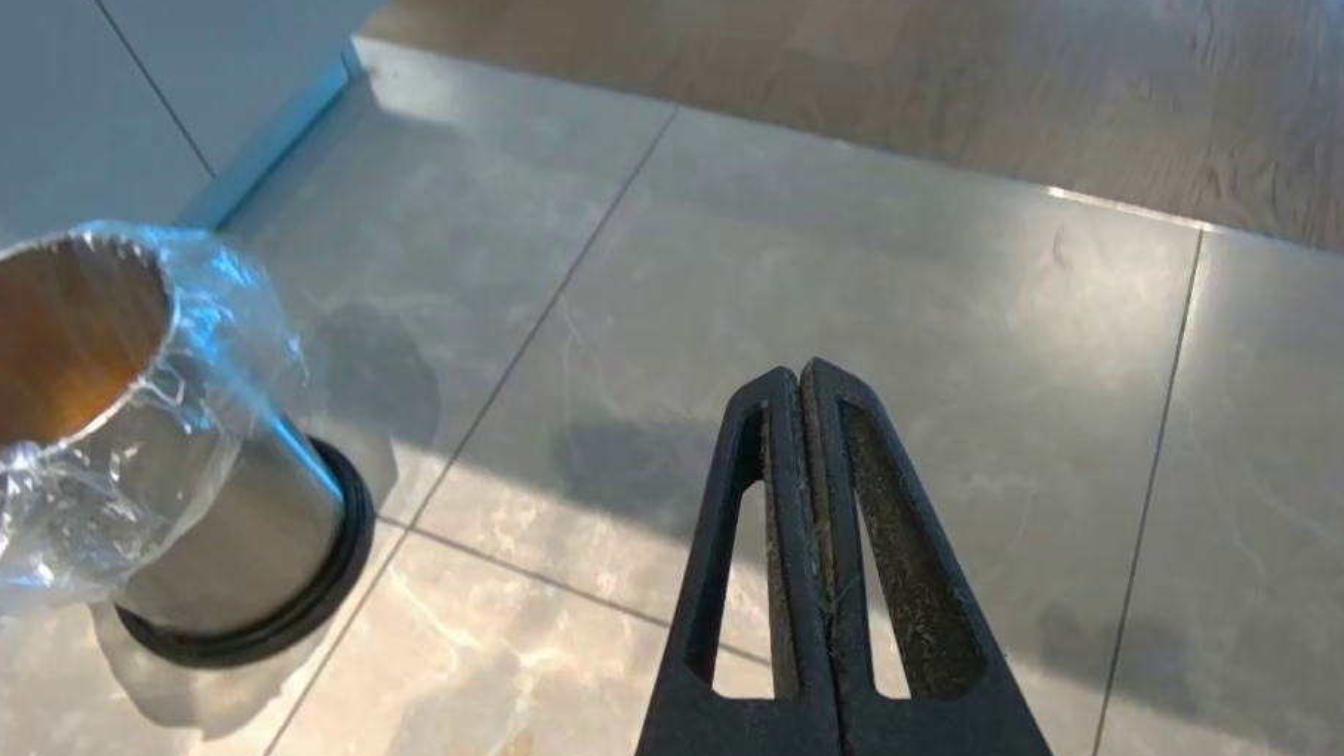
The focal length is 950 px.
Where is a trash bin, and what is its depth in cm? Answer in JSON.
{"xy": [104, 458], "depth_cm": 53.7}
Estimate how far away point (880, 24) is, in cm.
108.5
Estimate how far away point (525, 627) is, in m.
0.735
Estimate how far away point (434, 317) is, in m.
0.897
